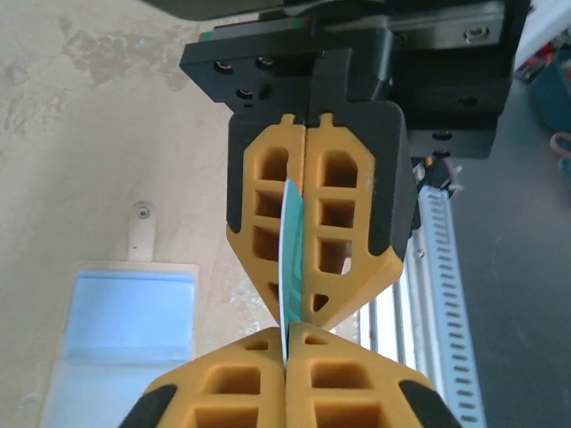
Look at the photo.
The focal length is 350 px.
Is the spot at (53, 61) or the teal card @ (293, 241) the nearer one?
teal card @ (293, 241)

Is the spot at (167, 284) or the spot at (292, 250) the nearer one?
spot at (292, 250)

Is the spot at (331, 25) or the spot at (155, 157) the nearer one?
spot at (331, 25)

